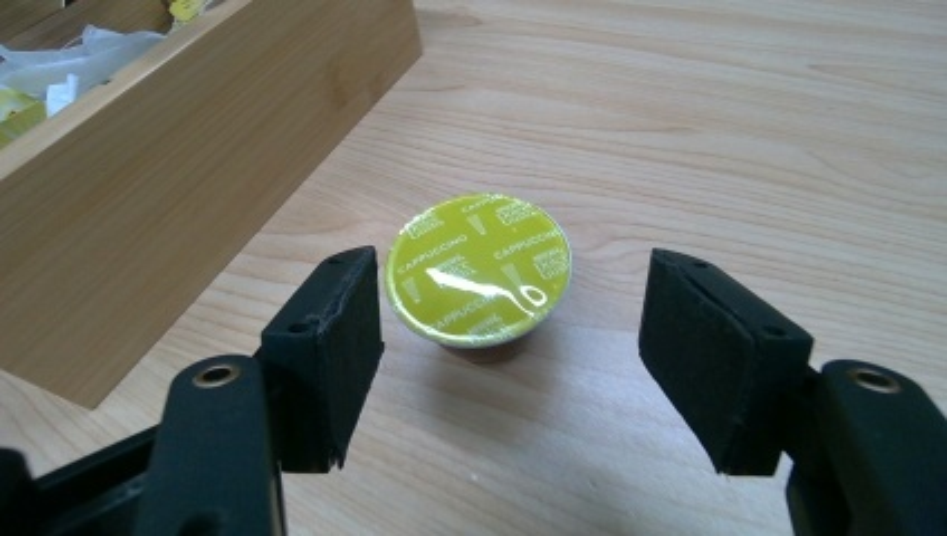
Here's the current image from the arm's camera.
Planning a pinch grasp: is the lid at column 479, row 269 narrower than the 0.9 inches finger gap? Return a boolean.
False
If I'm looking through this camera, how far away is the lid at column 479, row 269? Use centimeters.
13.6 centimeters
